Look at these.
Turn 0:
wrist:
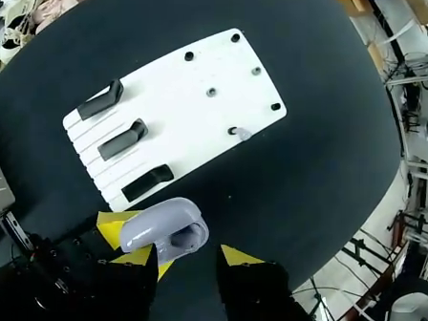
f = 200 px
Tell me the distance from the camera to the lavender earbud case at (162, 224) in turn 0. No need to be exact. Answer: 0.10 metres
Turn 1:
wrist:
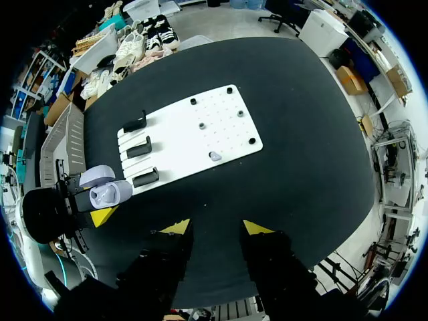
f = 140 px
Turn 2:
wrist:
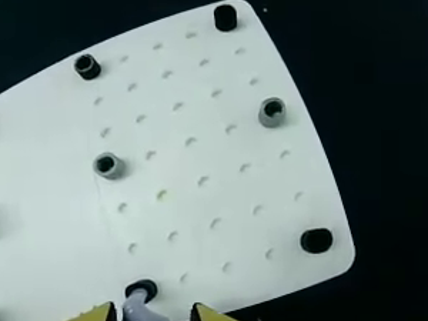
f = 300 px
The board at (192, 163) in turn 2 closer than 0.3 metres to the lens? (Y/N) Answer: Y
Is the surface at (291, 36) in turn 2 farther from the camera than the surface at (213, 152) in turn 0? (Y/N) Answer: N
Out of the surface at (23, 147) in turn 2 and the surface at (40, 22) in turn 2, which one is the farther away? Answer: the surface at (40, 22) in turn 2
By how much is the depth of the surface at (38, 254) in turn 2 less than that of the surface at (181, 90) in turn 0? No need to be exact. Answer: 0.13 metres
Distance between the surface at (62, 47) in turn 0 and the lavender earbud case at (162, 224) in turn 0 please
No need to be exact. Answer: 0.32 metres
